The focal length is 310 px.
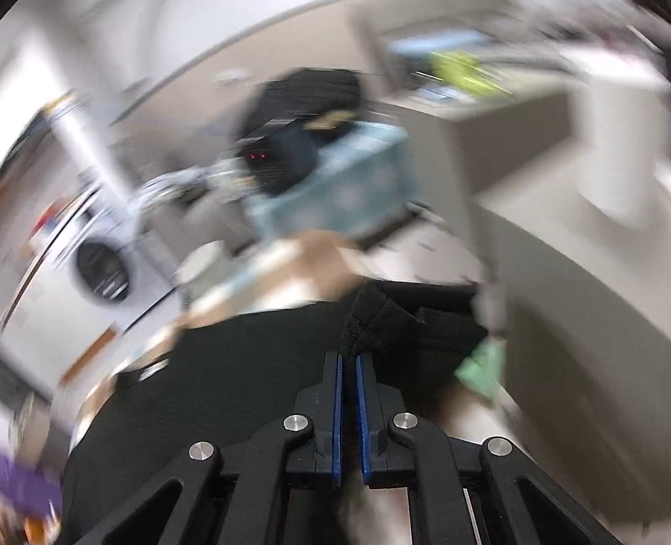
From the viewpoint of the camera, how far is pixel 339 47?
2.26 metres

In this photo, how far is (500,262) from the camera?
0.929 ft

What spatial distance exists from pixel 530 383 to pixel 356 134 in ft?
3.59

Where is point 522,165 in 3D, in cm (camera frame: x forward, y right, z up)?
(56.1, 41.9, 24.9)

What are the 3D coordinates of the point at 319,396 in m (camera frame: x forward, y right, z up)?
(0.092, -0.005, -0.040)

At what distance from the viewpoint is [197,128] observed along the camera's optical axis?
2.14 m

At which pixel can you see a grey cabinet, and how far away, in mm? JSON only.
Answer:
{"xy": [580, 293], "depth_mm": 176}

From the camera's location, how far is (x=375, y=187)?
3.473 feet

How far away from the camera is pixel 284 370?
0.27 meters

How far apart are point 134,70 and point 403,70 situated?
237.2 centimetres

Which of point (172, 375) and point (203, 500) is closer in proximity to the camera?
point (203, 500)

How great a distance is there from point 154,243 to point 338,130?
1275mm

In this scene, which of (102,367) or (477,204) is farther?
(102,367)

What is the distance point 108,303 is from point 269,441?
234.6cm

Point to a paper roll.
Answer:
(619, 145)

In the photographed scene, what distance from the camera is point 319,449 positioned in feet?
0.23

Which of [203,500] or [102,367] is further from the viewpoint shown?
[102,367]

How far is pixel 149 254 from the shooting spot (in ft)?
5.90

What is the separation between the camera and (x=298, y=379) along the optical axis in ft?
0.85
